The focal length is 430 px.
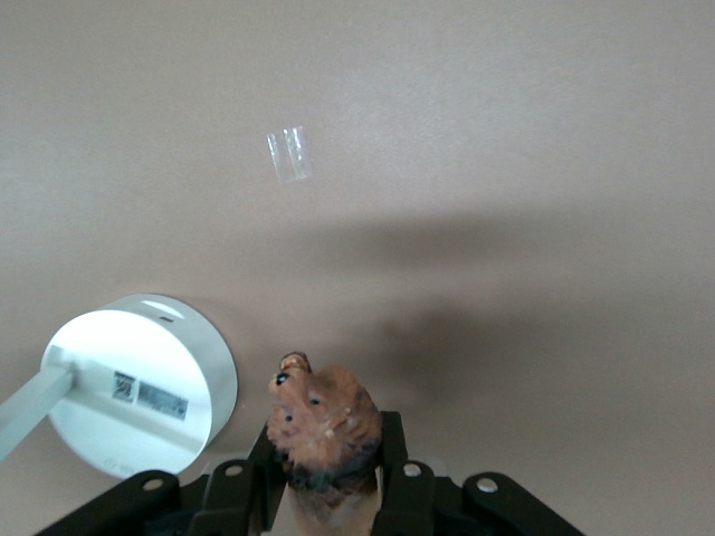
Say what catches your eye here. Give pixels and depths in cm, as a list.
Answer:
- white stand (140, 385): 26.8 cm
- lion statue (322, 422): 12.8 cm

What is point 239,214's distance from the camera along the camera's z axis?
0.266 m

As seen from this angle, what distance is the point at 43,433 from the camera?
0.330m

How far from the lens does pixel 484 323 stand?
25.9cm

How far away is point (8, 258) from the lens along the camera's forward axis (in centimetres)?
29.8

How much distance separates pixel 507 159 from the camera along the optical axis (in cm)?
23.7

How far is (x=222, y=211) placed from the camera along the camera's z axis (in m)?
0.268

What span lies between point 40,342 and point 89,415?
0.078m

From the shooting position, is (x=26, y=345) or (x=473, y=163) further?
(x=26, y=345)

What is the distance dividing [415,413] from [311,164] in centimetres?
16.9

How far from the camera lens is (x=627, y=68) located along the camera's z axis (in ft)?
0.716

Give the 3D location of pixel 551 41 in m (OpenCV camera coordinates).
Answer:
(0.098, -0.119, 0.221)

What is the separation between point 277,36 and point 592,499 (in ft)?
1.116

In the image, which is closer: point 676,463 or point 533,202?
point 533,202

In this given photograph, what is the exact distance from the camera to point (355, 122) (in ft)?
0.800

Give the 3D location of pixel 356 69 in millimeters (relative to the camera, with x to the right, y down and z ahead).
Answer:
(-2, -112, 237)

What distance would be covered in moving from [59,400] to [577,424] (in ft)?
1.061

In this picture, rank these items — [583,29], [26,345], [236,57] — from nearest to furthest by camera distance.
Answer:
[583,29] < [236,57] < [26,345]
